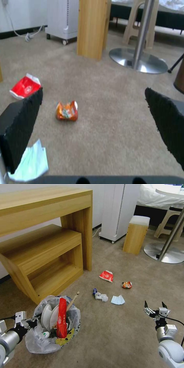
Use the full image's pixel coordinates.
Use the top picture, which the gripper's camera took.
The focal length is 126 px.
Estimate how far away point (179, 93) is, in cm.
82.1
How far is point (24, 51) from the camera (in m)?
1.115
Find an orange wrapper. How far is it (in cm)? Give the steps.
Location: (67, 111)
Edge pixels: (55, 111), (77, 111)
Size in the image = 77 - 55 = 22 px
True size ≈ 8.9 cm
Depth = focal length × true size / size in the image = 126 × 8.9 / 22 = 51.0 cm
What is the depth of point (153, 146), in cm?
48.7
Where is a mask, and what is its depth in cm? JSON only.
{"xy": [29, 161], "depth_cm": 38.9}
